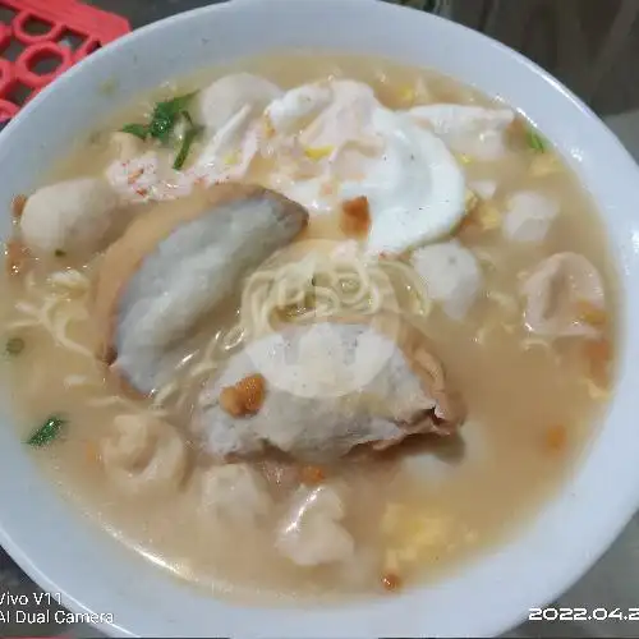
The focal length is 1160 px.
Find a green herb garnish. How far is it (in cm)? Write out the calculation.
Position in the image: (168, 125)
Endpoints: (125, 124), (202, 127)
Span in the image = sqrt((202 - 125)**2 + (127 - 124)**2) = 77 px
True span ~ 2.2 cm
Depth = focal length * true span / span in the image = 1160 * 2.2 / 77 = 33.1 cm
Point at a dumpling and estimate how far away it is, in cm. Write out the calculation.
Position in the image: (327, 391)
Endpoints: (200, 409), (442, 376)
Span in the image = sqrt((442 - 200)**2 + (409 - 376)**2) = 244 px
True span ~ 6.1 cm
Depth = focal length * true span / span in the image = 1160 * 6.1 / 244 = 29.0 cm
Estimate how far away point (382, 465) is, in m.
0.29
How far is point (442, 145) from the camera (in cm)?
32.9
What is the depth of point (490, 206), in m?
0.32
